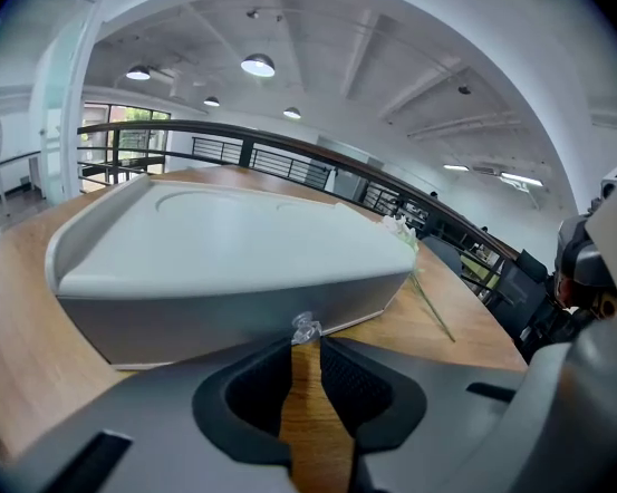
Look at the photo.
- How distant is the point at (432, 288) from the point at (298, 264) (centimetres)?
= 36
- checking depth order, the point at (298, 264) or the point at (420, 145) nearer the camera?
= point at (298, 264)
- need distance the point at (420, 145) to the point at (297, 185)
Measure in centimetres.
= 707
